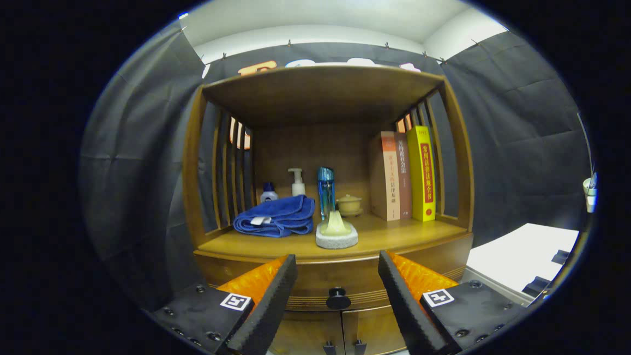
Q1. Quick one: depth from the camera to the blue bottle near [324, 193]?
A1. 63 cm

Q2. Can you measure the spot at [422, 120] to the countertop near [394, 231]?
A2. 38 cm

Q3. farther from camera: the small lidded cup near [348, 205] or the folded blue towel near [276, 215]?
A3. the small lidded cup

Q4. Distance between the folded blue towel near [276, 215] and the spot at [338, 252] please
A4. 20 cm

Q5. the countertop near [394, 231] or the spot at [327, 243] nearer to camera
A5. the spot at [327, 243]

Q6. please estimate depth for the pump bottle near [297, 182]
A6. 65 cm

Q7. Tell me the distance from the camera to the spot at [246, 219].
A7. 40 cm

